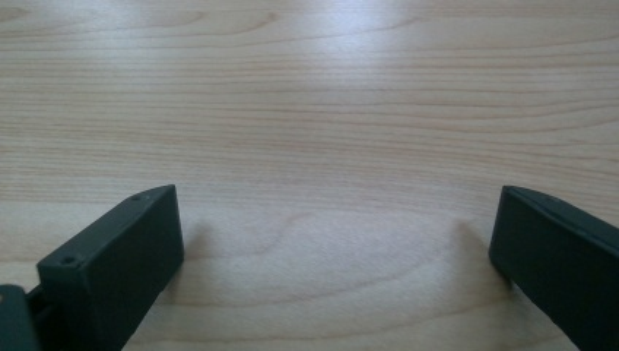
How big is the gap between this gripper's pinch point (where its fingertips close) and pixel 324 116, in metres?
0.029

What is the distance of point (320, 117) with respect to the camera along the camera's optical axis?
118 millimetres

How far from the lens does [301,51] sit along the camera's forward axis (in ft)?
0.438

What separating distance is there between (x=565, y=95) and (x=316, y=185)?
104 millimetres

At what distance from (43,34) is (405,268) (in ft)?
0.585

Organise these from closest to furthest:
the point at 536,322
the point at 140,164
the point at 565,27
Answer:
the point at 536,322 < the point at 140,164 < the point at 565,27

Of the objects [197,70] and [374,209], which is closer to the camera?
[374,209]

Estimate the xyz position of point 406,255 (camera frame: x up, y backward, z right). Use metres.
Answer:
(-0.024, -0.095, 0.029)

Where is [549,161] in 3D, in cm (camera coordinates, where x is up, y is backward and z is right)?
(0.5, -10.9, 8.3)

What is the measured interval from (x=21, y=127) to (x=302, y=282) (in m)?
0.119

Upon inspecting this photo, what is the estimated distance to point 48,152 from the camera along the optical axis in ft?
0.369

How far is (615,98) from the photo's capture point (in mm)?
121

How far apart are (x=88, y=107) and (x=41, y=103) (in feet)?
0.063

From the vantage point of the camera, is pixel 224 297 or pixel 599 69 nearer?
pixel 224 297

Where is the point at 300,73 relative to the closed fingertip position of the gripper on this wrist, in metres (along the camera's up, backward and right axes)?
(0.047, -0.016, -0.012)

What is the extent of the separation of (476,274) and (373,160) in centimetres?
4.7

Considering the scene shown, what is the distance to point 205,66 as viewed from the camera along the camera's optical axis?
13.0cm

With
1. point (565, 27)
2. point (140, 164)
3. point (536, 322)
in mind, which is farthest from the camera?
point (565, 27)

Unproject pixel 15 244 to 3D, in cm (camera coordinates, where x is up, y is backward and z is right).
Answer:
(-2.2, -9.7, -9.0)

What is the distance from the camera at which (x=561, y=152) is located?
0.363ft

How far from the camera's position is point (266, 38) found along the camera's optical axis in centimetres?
13.7

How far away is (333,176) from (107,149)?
3.19 inches

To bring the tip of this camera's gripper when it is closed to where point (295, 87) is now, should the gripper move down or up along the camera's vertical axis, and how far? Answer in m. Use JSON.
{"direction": "up", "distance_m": 0.041}

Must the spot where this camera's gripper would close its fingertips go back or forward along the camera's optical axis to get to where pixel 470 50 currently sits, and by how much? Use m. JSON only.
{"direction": "forward", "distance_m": 0.021}

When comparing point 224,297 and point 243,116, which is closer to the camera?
point 224,297

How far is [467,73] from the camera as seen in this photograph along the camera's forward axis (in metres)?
0.127

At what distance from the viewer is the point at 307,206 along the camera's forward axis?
0.335 feet
